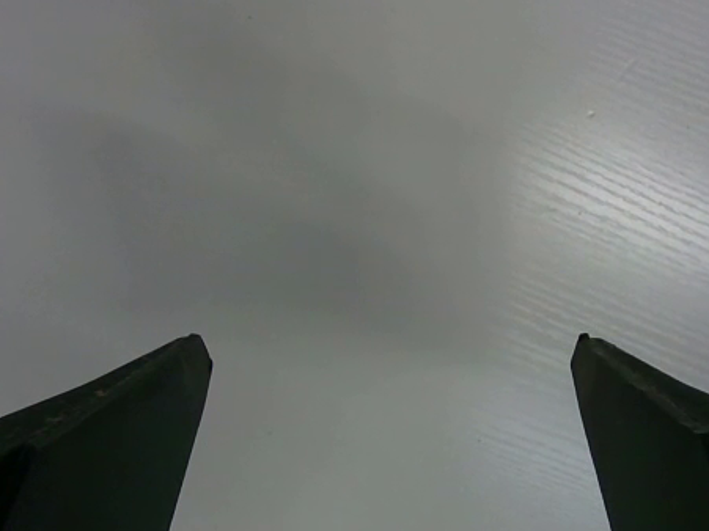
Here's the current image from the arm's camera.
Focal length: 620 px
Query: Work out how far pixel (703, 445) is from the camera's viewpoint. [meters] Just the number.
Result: 0.08
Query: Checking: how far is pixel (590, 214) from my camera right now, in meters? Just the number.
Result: 0.23
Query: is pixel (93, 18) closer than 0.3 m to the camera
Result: yes
